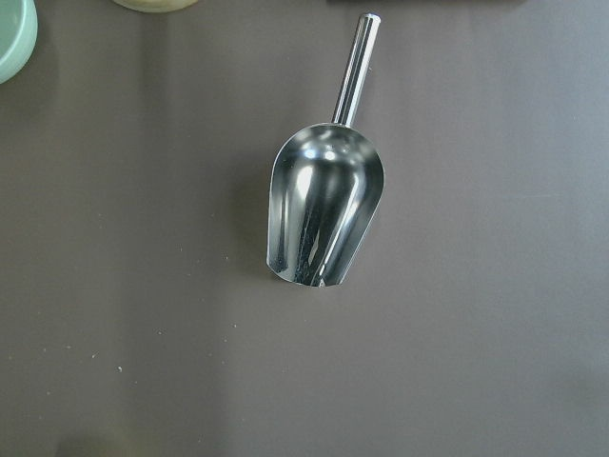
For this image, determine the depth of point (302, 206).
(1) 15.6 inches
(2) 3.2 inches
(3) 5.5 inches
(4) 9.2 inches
1

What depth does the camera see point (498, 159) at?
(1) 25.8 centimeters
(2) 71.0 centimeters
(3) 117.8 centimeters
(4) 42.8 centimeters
4

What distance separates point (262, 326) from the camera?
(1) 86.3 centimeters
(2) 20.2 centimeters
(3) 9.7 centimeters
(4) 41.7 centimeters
4

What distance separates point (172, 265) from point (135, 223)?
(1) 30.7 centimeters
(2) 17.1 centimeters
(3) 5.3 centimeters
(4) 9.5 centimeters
3

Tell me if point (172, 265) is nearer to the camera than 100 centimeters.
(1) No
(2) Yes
2

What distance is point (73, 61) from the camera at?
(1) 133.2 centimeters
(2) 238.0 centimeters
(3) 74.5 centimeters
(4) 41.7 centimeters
4

